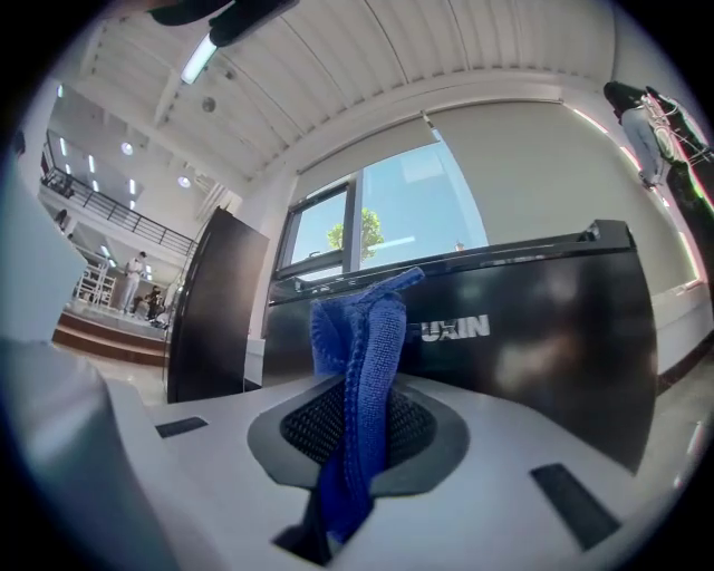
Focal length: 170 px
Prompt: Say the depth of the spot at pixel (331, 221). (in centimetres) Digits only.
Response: 150.6

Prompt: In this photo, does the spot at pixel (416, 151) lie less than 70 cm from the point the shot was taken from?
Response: nope

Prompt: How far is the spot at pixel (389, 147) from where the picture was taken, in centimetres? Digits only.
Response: 129.3

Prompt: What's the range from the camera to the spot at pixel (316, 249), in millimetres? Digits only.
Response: 1496

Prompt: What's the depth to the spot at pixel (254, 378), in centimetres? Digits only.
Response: 93.5

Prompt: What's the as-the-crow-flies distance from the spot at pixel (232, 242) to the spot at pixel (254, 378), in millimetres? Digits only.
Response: 873

